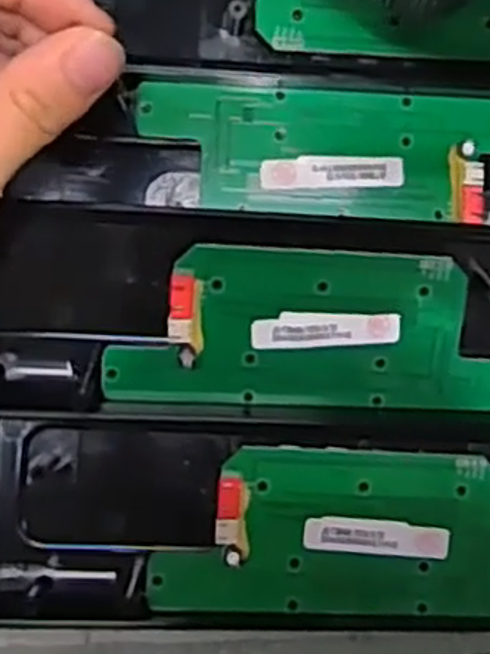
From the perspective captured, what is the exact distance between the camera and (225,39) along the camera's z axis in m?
0.322

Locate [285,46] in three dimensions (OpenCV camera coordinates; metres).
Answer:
(0.014, -0.097, 0.317)

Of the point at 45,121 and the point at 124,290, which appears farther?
the point at 124,290

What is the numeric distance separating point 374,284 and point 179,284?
0.063m

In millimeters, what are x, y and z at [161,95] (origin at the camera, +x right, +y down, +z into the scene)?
(-28, -78, 312)

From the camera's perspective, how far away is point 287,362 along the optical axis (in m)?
0.308

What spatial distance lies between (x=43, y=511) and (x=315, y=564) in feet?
0.302

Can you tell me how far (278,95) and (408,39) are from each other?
0.051 meters

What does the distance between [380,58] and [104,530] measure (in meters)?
0.190

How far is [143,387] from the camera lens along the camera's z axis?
0.309m

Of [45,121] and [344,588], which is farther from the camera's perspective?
[344,588]

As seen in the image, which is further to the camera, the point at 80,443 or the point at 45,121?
the point at 80,443

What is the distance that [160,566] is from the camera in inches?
12.04

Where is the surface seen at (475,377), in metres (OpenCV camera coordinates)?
(0.080, 0.017, 0.311)

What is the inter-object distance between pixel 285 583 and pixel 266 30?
0.188 metres

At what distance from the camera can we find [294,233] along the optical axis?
1.028 feet

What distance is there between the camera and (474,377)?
31.1 centimetres

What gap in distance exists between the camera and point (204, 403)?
31.1 centimetres

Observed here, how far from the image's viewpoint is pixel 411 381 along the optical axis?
31.0 cm

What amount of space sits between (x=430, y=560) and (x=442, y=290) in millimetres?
92

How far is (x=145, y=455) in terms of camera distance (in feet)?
1.034
